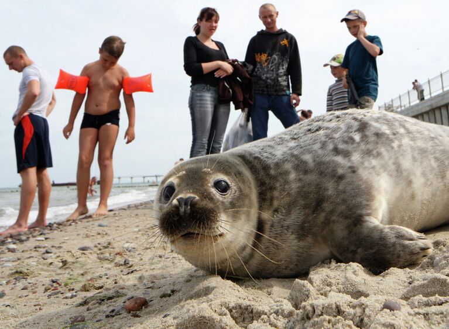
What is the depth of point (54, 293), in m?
2.617
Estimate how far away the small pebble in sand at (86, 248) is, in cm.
400.0
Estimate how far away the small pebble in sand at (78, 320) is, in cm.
197.1
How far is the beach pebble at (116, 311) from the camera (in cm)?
201.8
